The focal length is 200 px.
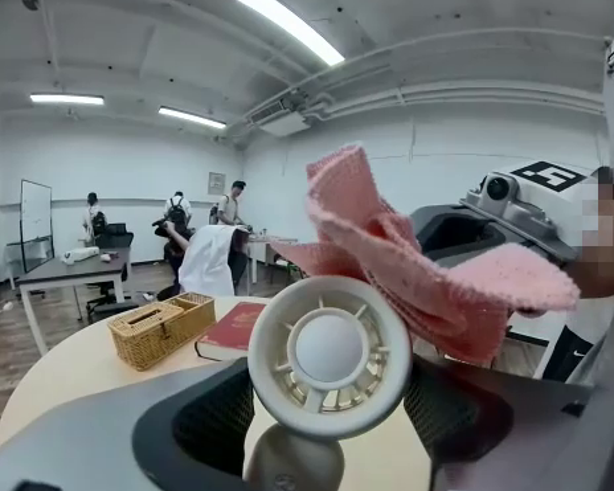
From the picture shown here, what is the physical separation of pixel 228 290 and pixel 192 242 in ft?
1.538

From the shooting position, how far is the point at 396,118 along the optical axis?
8.320 ft

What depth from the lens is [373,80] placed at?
238.1cm

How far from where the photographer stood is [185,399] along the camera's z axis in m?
0.045

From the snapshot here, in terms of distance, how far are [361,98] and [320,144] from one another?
1.236 meters

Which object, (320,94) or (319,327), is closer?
(319,327)

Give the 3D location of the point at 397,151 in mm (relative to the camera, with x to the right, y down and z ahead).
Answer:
(1253, -1356, 2548)

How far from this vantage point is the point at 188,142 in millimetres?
4078

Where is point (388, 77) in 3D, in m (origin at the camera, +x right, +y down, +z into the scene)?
(1.070, -2.390, 2.242)

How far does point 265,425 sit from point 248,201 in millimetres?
5096

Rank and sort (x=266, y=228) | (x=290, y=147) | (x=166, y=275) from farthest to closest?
(x=266, y=228)
(x=290, y=147)
(x=166, y=275)

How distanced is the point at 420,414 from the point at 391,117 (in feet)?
11.268

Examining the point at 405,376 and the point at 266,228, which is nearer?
the point at 405,376

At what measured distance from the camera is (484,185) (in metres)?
0.122

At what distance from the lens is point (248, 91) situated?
323.4 cm

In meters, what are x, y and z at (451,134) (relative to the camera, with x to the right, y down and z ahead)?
(1.825, -1.487, 2.050)

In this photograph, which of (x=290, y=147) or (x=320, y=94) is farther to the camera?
(x=290, y=147)

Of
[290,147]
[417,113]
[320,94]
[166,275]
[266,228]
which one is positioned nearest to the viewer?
[417,113]

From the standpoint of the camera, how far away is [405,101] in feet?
6.753

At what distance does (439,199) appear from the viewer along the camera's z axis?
2192 mm

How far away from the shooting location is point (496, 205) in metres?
0.115

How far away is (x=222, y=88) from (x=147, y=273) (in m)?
3.719

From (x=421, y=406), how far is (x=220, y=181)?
18.071ft
